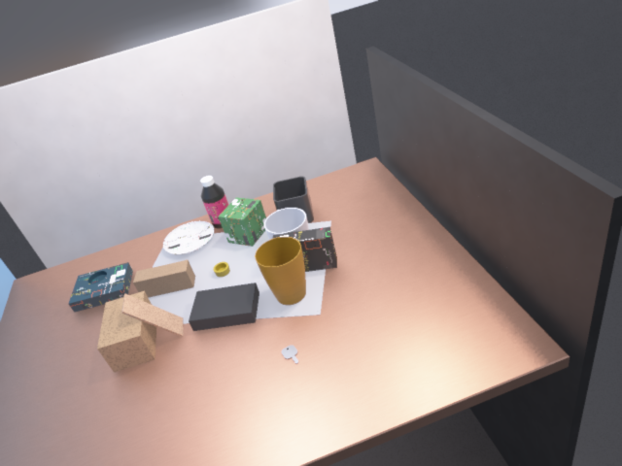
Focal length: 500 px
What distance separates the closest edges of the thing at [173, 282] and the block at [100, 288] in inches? 1.5 inches
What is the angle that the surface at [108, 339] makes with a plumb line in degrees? 89°
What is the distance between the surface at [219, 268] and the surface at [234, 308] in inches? 7.0 inches
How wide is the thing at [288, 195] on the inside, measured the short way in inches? 3.0 inches
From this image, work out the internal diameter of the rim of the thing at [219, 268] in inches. 1.0 inches
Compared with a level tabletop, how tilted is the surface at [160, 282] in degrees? 90°
